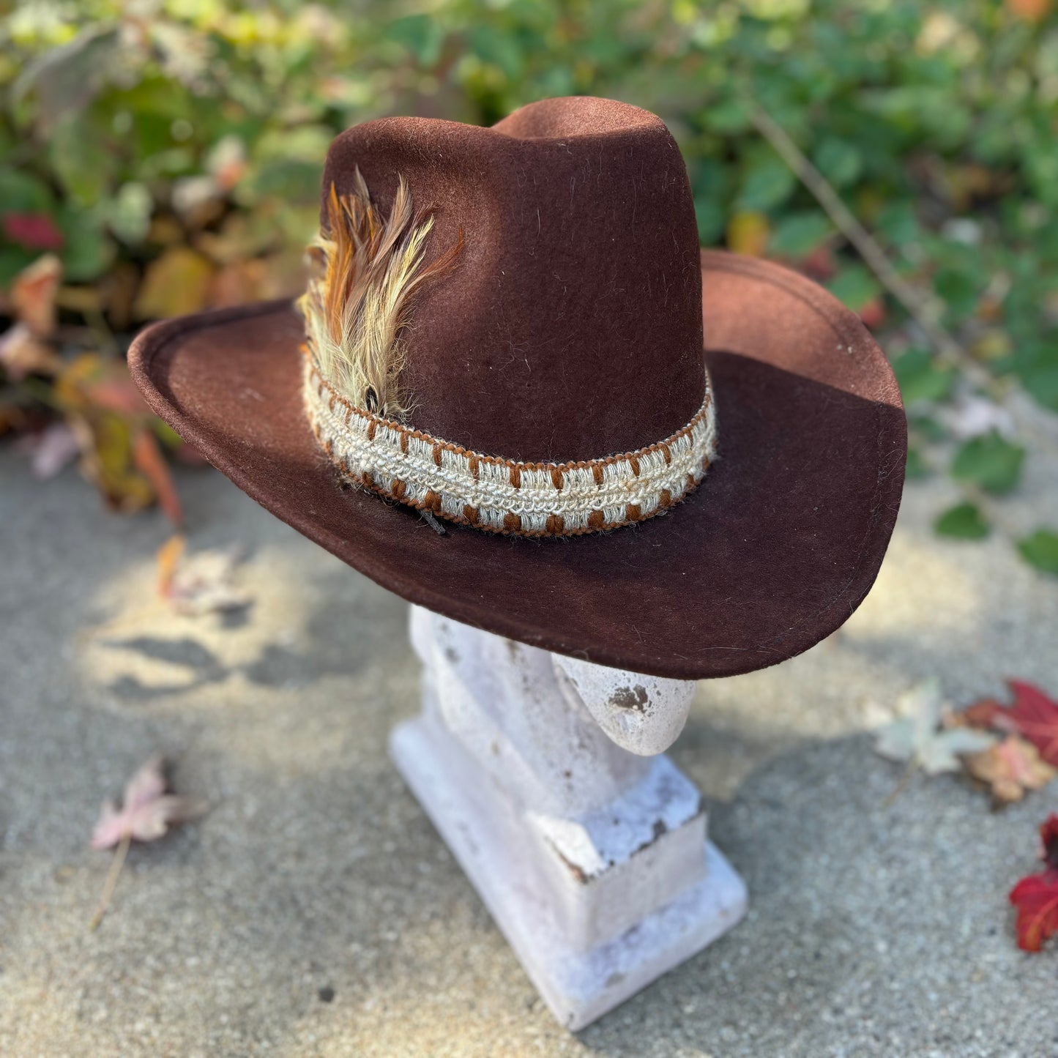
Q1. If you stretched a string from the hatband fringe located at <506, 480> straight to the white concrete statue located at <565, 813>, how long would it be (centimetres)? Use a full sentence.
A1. The vector from the hatband fringe located at <506, 480> to the white concrete statue located at <565, 813> has a length of 22 cm.

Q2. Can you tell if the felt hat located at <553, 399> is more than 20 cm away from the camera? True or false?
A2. True

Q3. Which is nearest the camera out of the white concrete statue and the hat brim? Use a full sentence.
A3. Of the white concrete statue and the hat brim, the camera is closer to the hat brim.

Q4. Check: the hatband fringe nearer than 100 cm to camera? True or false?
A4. True

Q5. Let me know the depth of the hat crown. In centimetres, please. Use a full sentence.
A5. The hat crown has a depth from the camera of 60 cm.

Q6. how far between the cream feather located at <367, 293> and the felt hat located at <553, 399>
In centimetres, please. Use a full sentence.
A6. Taking depth into account, the cream feather located at <367, 293> and the felt hat located at <553, 399> are 9 cm apart.

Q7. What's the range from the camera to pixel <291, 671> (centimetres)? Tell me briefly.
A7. Pixel <291, 671> appears at a camera distance of 100 cm.

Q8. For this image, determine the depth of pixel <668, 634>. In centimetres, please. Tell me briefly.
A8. The z-distance from the camera to pixel <668, 634> is 59 cm.

